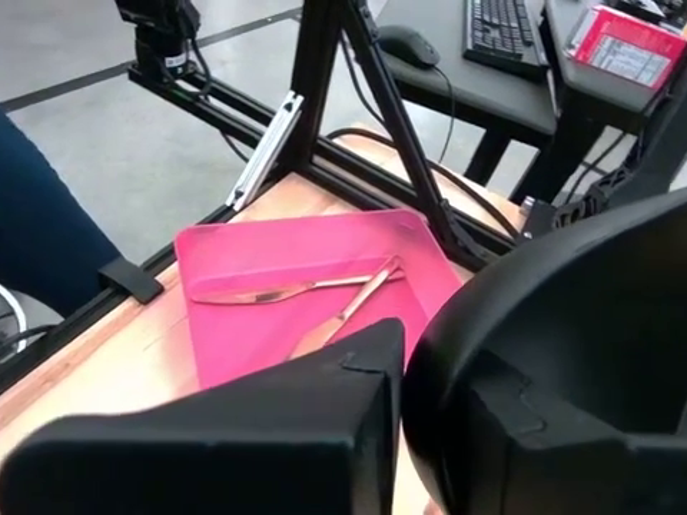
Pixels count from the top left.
Estimate how far from the lens pixel x=248, y=301 is. (in millimetres) Tell me briefly.
The estimated depth of pixel x=248, y=301 from the camera is 466 mm.

In terms of depth, which comes first from the camera: pixel x=22, y=49 or pixel x=256, y=182? Tell me briefly.
From the camera's viewpoint, the closer of pixel x=22, y=49 and pixel x=256, y=182 is pixel x=256, y=182.

How much further from the camera does pixel x=116, y=66 appear to be than pixel x=334, y=162? (in millimetres) Tell me briefly.
Seen from the camera, pixel x=116, y=66 lies further off than pixel x=334, y=162 by about 1631 mm.

Of the two, pixel x=105, y=405 and pixel x=586, y=200, which one is farther back? Tell me briefly.
Between pixel x=105, y=405 and pixel x=586, y=200, the more distant from the lens is pixel x=586, y=200.

Distance from pixel x=22, y=49 to pixel x=586, y=200? (in millimetres) Tell me briefly.
Measured in 3D, the distance from pixel x=586, y=200 to pixel x=22, y=49 is 2564 mm.

How far apart are pixel x=248, y=301 and pixel x=334, y=162 in real space, point to point? (in millimetres) Tell me briefly.
Measured point to point, pixel x=248, y=301 and pixel x=334, y=162 are 255 mm apart.

